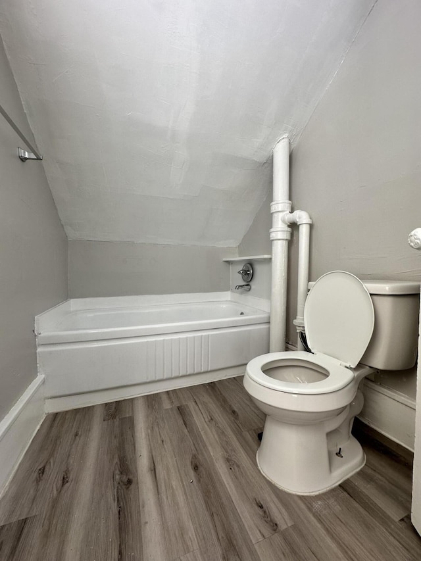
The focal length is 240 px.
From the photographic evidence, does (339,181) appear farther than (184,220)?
No

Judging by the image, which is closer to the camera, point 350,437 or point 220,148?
point 350,437

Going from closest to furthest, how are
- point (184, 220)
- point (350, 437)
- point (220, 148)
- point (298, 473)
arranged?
point (298, 473) < point (350, 437) < point (220, 148) < point (184, 220)

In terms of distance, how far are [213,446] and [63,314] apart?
5.02 ft

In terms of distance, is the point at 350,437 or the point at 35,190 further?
the point at 35,190

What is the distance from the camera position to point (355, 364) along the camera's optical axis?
1087 millimetres

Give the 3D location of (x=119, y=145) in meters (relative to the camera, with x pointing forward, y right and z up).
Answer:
(1.62, -0.62, 0.92)

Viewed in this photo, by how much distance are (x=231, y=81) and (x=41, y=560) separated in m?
2.29

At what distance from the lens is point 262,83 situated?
1.49 metres

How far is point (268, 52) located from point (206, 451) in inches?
86.5

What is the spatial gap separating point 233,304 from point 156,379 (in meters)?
1.26

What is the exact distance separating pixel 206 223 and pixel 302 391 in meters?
1.85

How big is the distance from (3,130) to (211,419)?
1792 millimetres

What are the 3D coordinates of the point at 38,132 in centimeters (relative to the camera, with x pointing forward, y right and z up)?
(146, -106, 91)

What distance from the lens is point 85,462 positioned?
3.56 ft

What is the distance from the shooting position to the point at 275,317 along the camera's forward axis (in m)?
1.84

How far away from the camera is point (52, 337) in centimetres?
143

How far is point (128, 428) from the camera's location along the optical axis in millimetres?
1319

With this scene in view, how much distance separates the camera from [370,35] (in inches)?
51.1

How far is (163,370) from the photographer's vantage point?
1688mm

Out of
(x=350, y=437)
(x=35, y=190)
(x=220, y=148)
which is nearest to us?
(x=350, y=437)

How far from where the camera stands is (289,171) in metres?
1.83

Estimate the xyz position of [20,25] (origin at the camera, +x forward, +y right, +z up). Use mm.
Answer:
(1093, -874, 1176)
